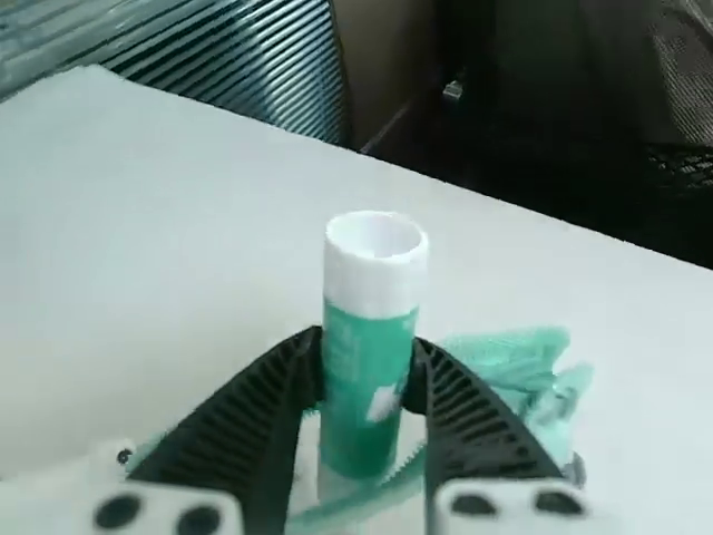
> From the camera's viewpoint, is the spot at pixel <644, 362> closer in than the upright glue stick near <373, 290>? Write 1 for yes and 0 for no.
0
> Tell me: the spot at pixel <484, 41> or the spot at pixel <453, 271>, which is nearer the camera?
Looks like the spot at pixel <453, 271>.
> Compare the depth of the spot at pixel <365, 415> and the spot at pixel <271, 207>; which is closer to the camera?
The closer one is the spot at pixel <365, 415>.
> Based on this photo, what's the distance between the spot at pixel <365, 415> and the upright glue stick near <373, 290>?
3.4 centimeters or so.
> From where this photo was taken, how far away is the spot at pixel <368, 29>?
128.6 centimeters or so.
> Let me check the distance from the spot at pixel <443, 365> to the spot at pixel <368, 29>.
Around 133.0 centimeters, point to point.
